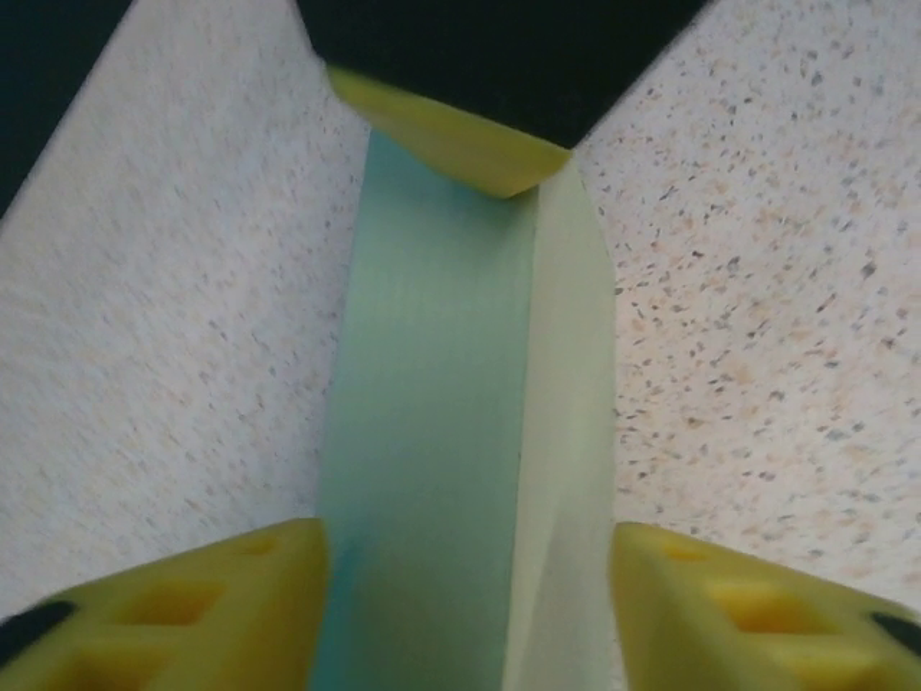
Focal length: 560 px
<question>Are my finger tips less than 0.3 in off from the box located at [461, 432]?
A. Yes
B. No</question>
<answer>B</answer>
